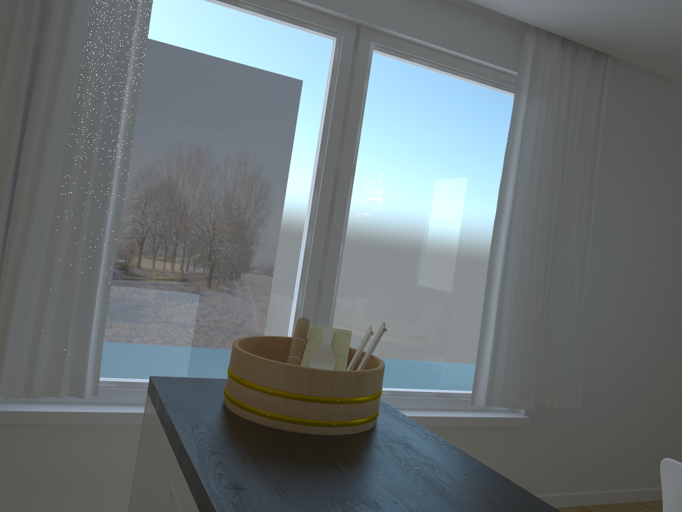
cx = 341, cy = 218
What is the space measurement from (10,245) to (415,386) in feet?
6.81

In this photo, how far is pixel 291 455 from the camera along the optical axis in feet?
3.65

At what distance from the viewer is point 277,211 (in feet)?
9.31

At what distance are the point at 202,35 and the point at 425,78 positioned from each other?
120cm

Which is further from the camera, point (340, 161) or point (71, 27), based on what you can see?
point (340, 161)

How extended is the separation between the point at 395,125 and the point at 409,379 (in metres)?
1.36

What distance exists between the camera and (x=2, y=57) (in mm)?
2205

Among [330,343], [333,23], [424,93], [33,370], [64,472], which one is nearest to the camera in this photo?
[330,343]

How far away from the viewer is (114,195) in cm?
239

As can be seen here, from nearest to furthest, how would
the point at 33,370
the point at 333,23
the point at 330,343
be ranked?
the point at 330,343, the point at 33,370, the point at 333,23

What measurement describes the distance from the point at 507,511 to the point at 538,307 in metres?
2.40

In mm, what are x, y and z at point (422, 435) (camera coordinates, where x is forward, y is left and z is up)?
(1362, -188, -501)

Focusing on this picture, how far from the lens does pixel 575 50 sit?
136 inches

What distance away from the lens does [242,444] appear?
1135mm

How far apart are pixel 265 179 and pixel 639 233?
8.15 ft

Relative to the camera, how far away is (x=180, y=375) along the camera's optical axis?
266 cm

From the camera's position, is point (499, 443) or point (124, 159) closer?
point (124, 159)

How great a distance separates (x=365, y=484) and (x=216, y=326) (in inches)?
71.0

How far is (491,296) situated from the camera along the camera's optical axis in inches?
127

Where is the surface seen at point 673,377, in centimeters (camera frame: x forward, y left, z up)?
(394, -223, -106)

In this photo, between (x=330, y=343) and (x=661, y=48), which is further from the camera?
(x=661, y=48)

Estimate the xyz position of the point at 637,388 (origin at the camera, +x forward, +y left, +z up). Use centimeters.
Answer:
(380, -191, -109)

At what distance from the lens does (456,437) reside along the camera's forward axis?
320 cm
